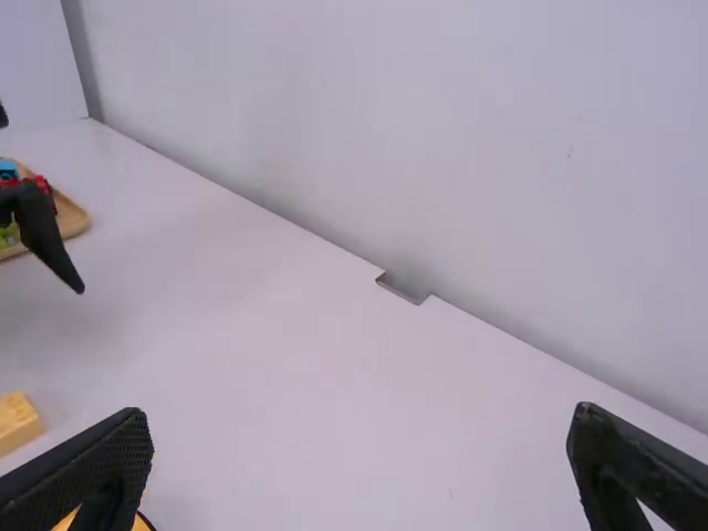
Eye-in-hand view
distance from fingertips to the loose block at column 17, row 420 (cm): 33.7
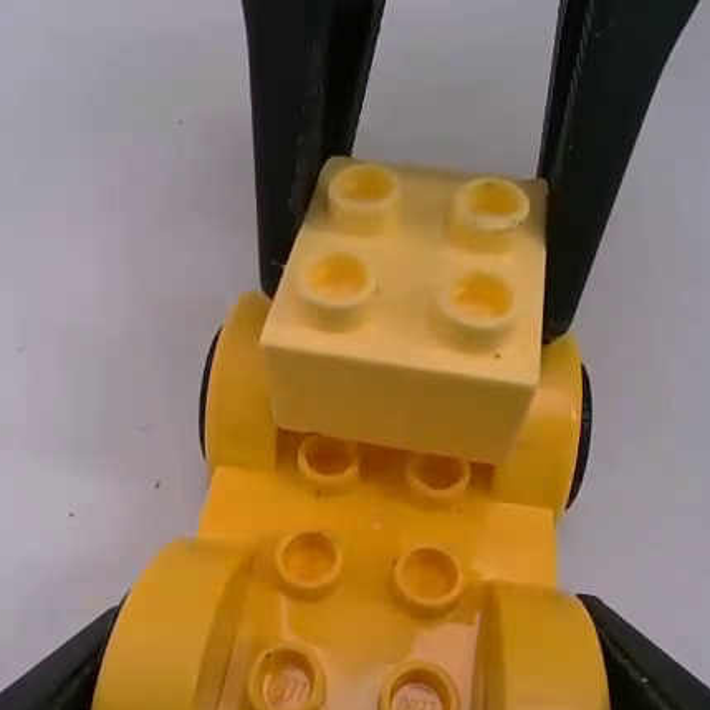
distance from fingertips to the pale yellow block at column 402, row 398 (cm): 3.9
